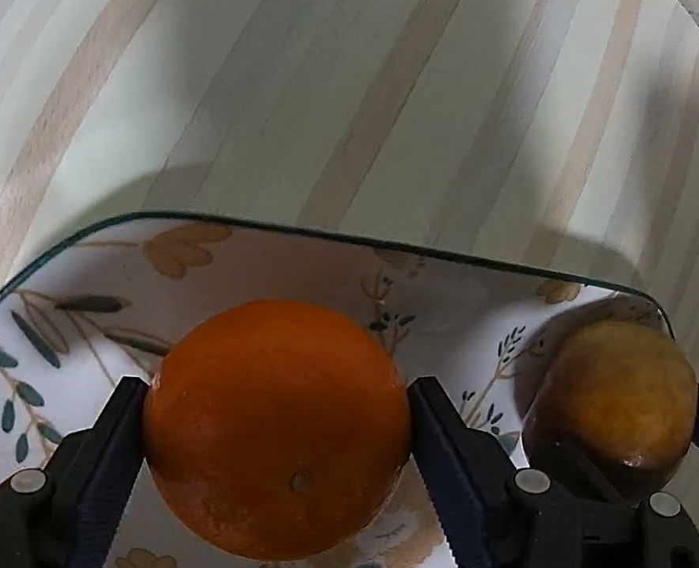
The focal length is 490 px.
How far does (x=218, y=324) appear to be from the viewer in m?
0.096

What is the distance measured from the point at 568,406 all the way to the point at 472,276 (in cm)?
4.9

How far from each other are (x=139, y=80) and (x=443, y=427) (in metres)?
0.119

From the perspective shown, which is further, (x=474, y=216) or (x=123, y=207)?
(x=474, y=216)

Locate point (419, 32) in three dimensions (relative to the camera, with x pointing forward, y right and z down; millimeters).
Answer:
(143, 25, -81)

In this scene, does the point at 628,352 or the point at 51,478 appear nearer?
the point at 51,478

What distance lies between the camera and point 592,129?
0.172 metres

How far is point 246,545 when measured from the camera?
9.3 centimetres

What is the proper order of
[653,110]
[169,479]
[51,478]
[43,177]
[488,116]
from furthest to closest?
[653,110], [488,116], [43,177], [169,479], [51,478]

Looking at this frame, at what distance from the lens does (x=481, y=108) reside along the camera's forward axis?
6.08 inches

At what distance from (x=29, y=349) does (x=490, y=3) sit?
0.186 meters

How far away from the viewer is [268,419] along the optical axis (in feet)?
0.286

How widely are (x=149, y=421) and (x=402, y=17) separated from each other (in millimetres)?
138

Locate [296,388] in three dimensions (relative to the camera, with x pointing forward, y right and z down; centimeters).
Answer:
(8.9, -1.0, 2.0)

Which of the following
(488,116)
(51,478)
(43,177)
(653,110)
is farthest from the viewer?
(653,110)

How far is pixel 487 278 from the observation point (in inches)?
5.55

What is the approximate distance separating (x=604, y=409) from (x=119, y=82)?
0.545 feet

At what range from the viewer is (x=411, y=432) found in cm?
10.4

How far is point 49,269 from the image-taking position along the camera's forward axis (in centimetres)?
10.1

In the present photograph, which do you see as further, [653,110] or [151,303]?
[653,110]

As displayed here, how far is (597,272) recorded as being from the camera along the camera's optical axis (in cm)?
18.5

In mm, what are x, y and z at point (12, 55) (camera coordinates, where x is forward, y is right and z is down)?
(106, -97, -68)

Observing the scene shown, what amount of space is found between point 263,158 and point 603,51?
5.94 inches
